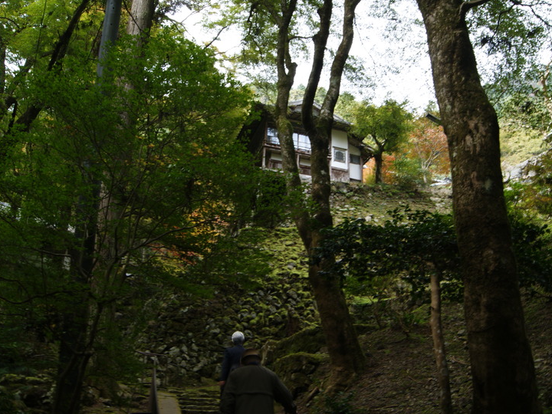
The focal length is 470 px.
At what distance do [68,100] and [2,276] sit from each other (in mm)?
1734

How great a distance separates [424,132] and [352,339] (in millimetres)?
22325

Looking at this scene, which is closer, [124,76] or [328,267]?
[124,76]

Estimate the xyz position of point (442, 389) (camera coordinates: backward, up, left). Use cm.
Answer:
(-474, -184, -169)

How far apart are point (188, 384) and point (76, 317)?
26.8 feet

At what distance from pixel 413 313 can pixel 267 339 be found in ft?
14.6

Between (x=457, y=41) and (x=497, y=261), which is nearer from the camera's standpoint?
(x=497, y=261)

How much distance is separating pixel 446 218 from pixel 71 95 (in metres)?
4.47

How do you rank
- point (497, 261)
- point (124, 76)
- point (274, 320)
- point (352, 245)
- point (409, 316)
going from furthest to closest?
point (274, 320) → point (409, 316) → point (352, 245) → point (124, 76) → point (497, 261)

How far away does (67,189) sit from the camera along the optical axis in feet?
14.8

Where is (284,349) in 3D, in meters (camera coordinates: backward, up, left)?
(-11.29, -3.38, -0.22)

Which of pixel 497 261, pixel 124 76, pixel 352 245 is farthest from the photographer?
pixel 352 245

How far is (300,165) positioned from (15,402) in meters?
23.2

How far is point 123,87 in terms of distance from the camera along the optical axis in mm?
4880

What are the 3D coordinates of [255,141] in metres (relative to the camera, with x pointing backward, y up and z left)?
(-29.29, 4.13, 1.26)

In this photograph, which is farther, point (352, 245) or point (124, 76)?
point (352, 245)

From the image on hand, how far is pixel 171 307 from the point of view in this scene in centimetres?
1415

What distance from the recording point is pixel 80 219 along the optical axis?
4622 millimetres

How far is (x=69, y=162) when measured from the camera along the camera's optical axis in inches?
187

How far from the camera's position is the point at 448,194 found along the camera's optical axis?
2576 centimetres

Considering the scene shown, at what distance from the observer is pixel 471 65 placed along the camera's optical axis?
464cm

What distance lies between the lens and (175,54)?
4647 mm

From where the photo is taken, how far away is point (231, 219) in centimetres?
509
